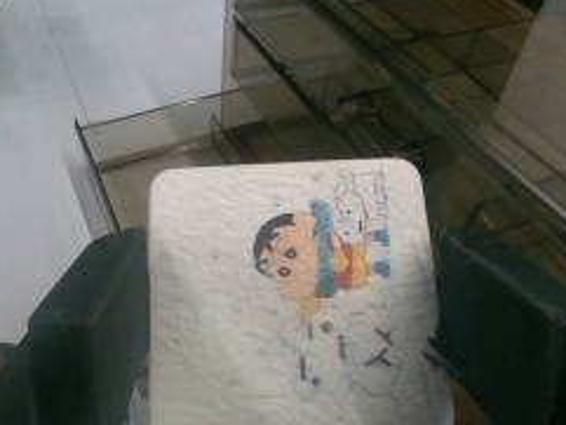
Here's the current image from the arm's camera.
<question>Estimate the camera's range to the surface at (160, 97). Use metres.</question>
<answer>0.29 metres</answer>
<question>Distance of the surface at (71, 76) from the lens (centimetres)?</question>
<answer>30 centimetres</answer>
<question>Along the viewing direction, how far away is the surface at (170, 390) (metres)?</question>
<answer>0.09 metres</answer>
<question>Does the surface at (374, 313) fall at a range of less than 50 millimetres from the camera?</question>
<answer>no</answer>
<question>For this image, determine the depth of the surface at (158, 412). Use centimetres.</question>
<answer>8 centimetres</answer>
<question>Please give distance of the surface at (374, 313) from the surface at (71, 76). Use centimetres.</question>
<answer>27 centimetres</answer>
